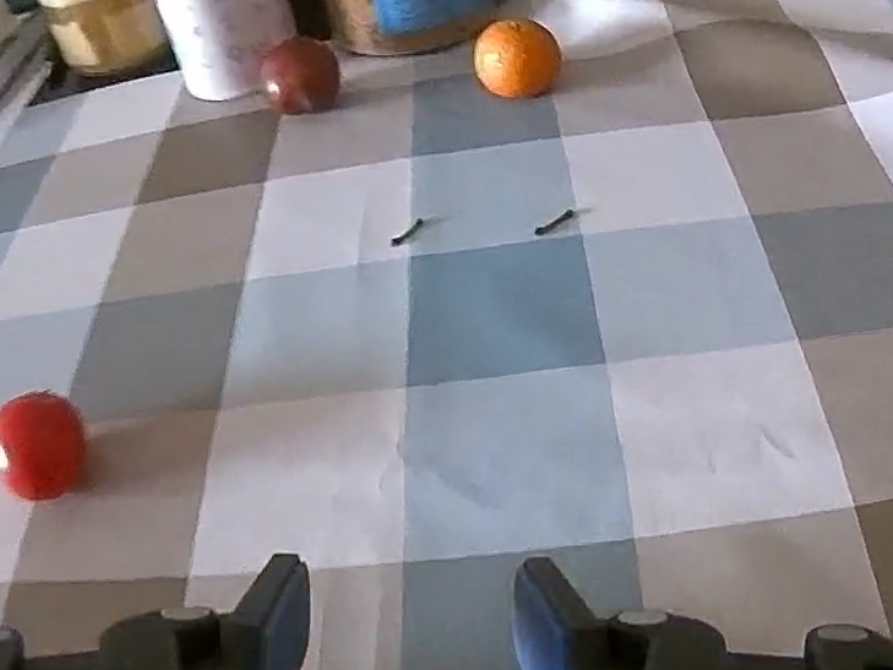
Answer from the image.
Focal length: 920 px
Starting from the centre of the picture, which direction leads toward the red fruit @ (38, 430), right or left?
Left
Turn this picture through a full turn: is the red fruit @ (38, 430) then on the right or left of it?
Left
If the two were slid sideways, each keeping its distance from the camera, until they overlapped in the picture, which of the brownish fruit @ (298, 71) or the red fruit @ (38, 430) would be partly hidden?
The brownish fruit
